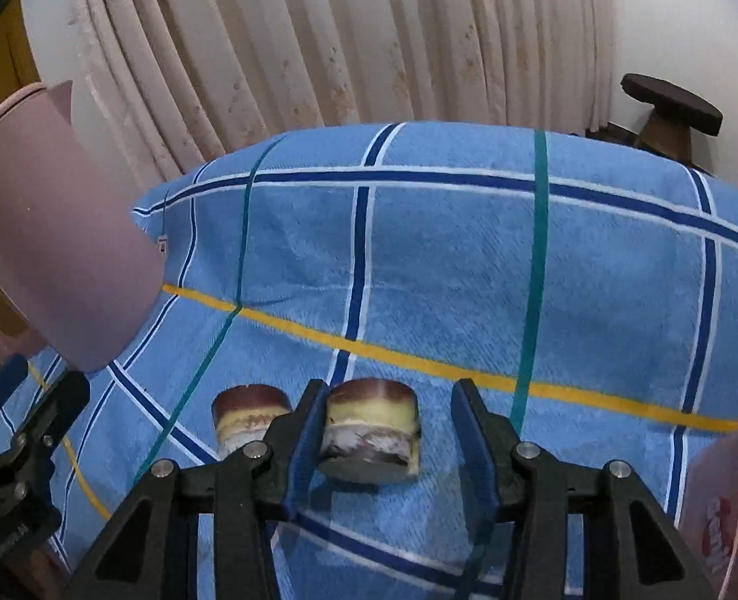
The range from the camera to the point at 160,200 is 10.6 inches.
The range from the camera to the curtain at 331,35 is 26.0 inches.
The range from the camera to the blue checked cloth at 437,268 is 5.1 inches.
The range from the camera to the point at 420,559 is 3.4 inches.
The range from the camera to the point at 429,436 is 4.5 inches.
